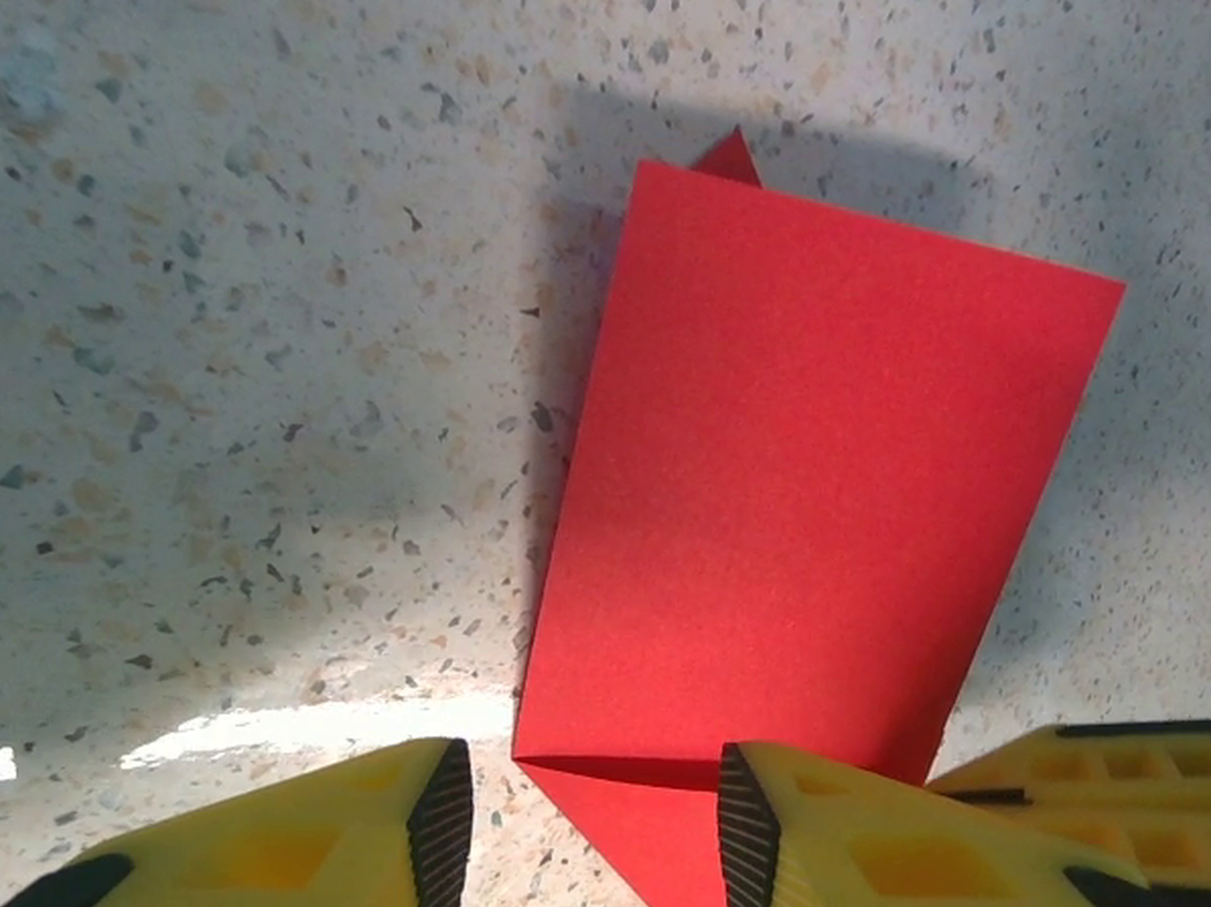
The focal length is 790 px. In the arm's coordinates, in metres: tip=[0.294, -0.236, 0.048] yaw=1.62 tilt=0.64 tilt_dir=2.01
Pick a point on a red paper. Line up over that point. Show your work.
Red paper: pixel (834, 394)
Spot straight below the gripper: (459, 656)
Gap right in the image: about 0.061 m
Gap up in the image: about 0.038 m
Image right, in the arm's axes = (cos(yaw), sin(yaw)) = (cos(1.62), sin(1.62)) = (-0.049, 0.999)
Image up, in the arm's axes = (-sin(yaw), cos(yaw)) = (-0.999, -0.049)
Move = gap right * image right + gap up * image up = 0.061 * (-0.049, 0.999) + 0.038 * (-0.999, -0.049) = (-0.041, 0.059) m
Target = tip + move = (0.294, -0.236) + (-0.041, 0.059) = (0.253, -0.177) m
Length of the move = sqrt((-0.041)^2 + 0.059^2) = 0.072 m
Lined up before the move (within 0.02 m)? 0.072 >= 0.02, so no
